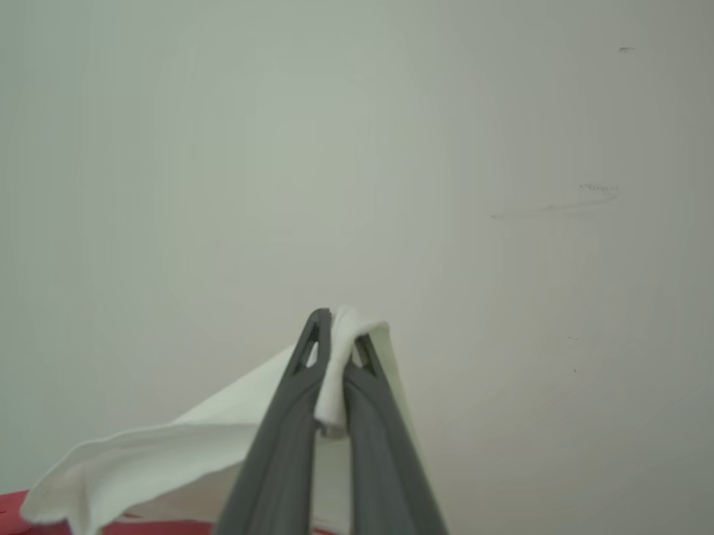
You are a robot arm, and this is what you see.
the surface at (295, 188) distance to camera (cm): 35.0
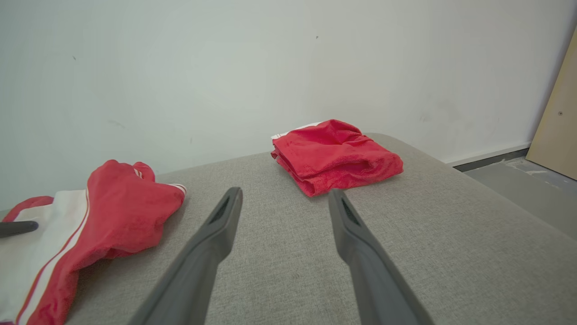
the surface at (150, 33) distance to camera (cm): 47.4
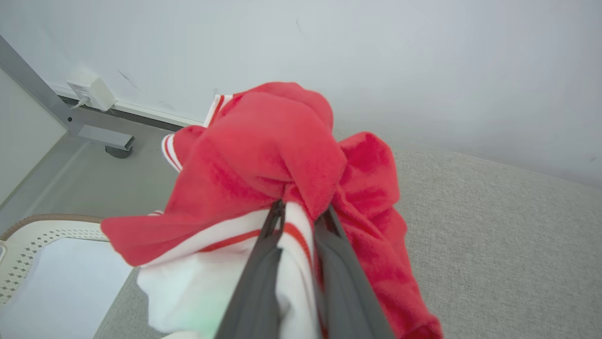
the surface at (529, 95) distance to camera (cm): 33.4
